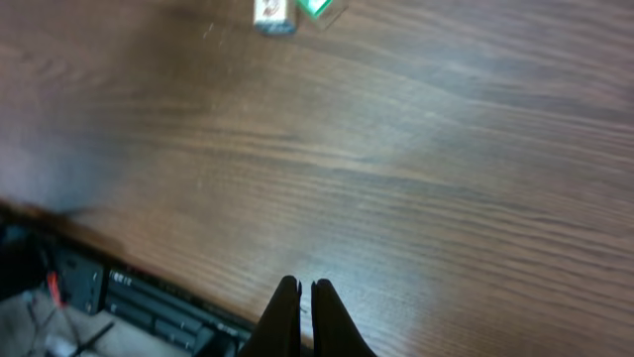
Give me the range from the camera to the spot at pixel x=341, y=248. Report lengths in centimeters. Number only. 31.0
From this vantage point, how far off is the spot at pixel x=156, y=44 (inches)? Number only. 13.4
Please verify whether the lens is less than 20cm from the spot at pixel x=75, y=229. Nope
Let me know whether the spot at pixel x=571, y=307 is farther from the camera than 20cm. Yep
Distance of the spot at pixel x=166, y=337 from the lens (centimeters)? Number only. 35.5
